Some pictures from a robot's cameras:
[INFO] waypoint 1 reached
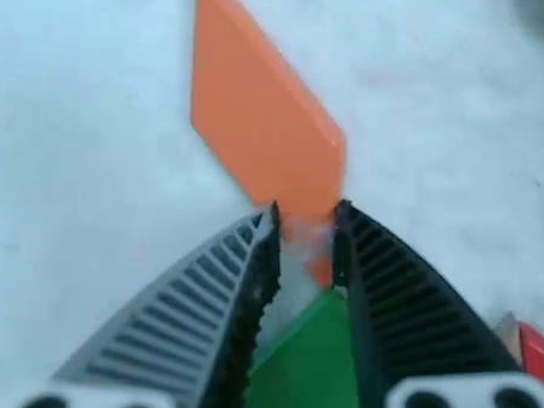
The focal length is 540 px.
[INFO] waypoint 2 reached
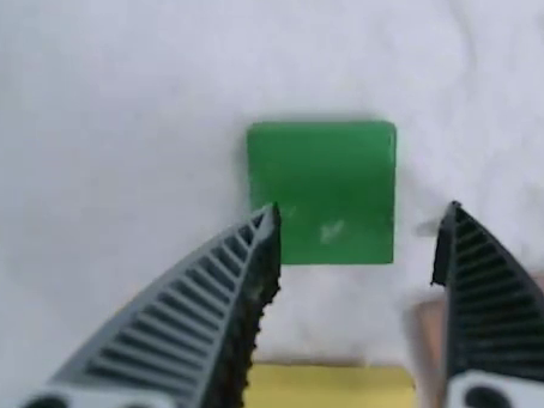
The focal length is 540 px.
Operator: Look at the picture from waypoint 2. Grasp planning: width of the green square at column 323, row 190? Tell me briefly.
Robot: About 37 mm.
